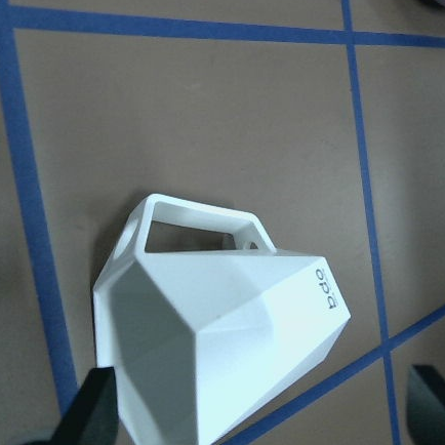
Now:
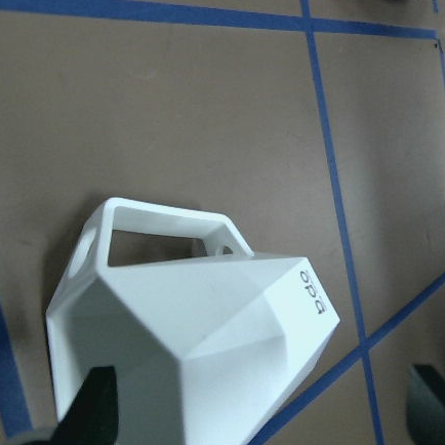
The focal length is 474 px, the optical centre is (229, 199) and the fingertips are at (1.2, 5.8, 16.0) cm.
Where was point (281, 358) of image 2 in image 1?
[287, 342]
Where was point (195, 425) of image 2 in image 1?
[205, 388]
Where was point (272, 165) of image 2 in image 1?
[304, 170]
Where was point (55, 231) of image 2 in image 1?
[105, 219]
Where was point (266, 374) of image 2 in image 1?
[272, 353]
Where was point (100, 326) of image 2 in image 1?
[136, 301]
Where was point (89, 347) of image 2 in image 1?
[126, 318]
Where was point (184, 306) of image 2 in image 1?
[204, 290]
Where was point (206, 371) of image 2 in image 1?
[218, 345]
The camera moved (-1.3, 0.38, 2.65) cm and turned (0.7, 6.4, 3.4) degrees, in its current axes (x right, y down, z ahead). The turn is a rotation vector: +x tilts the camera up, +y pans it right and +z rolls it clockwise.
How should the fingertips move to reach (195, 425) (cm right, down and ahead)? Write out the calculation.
Same point in image 1: (205, 388)
Lens distortion: small
With the camera's turn undone = (205, 388) rotated by (-0.7, -6.4, -3.4) degrees = (163, 400)
Shift in x = 163 - 195 = -32 px
Pixels from centre = 163 - 229 = -66 px
Depth = (focal length * move right - pixels from centre * move ahead) / shift = (474 * (-1.3) - (-66) * 2.65) / (-32) = (-616.2 - (-174.9)) / (-32) = -441.3 / (-32) = 13.8 cm
Right of the camera = (x - centre x) * depth / focal length = (195 - 229) * 13.8 / 474 = -1.0 cm
Down from the camera = (y - centre y) * depth / focal length = (425 - 199) * 13.8 / 474 = 6.6 cm
From the fingertips = (right, down, depth) - fingertips = (-1.0, 6.6, 13.8) - (1.2, 5.8, 16.0) = (-2.2, 0.8, -2.2) cm
Between the fingers? maybe
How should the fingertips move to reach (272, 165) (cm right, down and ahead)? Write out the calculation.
Same point in image 1: (304, 170)
Lens distortion: small
With the camera's turn undone = (304, 170) rotated by (-0.7, -6.4, -3.4) degrees = (249, 173)
Shift in x = 249 - 272 = -23 px
Pixels from centre = 249 - 229 = 20 px
Depth = (focal length * move right - pixels from centre * move ahead) / shift = (474 * (-1.3) - 20 * 2.65) / (-23) = (-616.2 - 53) / (-23) = -669.2 / (-23) = 29.1 cm
Right of the camera = (x - centre x) * depth / focal length = (272 - 229) * 29.1 / 474 = 2.6 cm
Down from the camera = (y - centre y) * depth / focal length = (165 - 199) * 29.1 / 474 = -2.1 cm
From the fingertips = (right, down, depth) - fingertips = (2.6, -2.1, 29.1) - (1.2, 5.8, 16.0) = (1.4, -7.9, 13.1) cm
Between the fingers? no
